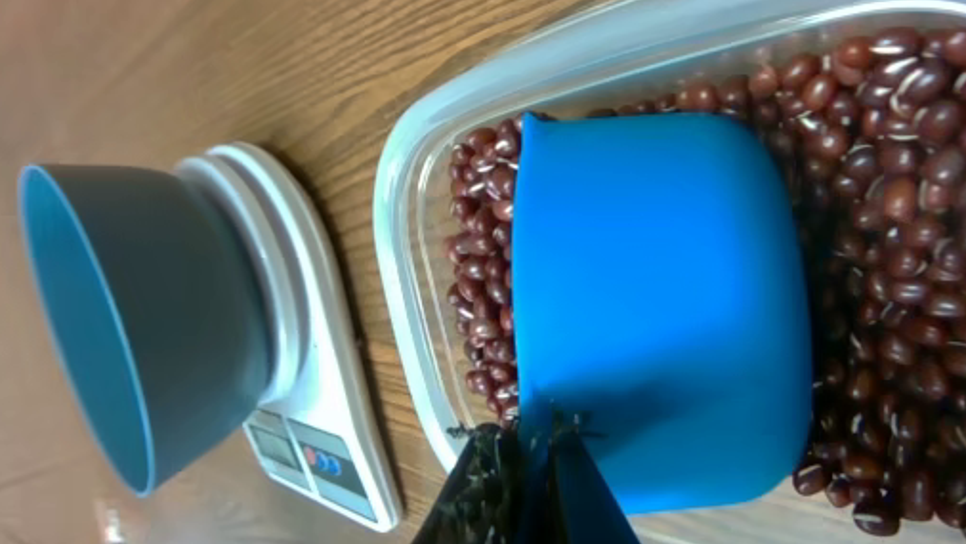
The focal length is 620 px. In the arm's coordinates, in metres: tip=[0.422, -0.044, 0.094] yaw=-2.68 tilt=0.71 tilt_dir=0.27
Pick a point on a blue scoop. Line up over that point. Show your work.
Blue scoop: pixel (665, 331)
Going straight down, the gripper lands at: (588, 424)
Gap right in the picture ≈ 0.008 m
Gap up in the picture ≈ 0.016 m
Picture right, in the arm's axes = (cos(yaw), sin(yaw)) = (cos(-2.68), sin(-2.68)) = (-0.895, -0.445)
Picture up, in the arm's axes = (-sin(yaw), cos(yaw)) = (0.445, -0.895)
Move = gap right × picture right + gap up × picture up = 0.008 × (-0.895, -0.445) + 0.016 × (0.445, -0.895) = (0.000, -0.018) m
Target = tip + move = (0.422, -0.044) + (0.000, -0.018) = (0.422, -0.062) m
Distance to move = √(0.000² + (-0.018)²) = 0.018 m
Lined up already (within 0.02 m)? 0.018 < 0.02, so yes
